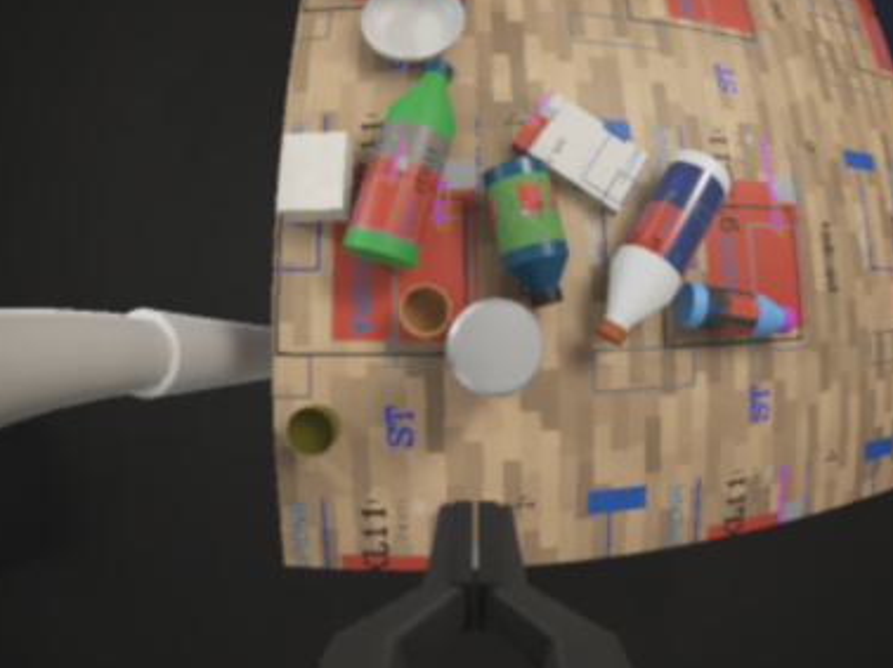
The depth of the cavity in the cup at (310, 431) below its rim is 0.03 m.
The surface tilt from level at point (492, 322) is 0°.
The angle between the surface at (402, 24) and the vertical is 89°.
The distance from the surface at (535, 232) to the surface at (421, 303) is 0.13 m.
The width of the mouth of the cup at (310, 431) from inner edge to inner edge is 0.04 m.
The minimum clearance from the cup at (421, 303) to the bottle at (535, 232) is 0.06 m.
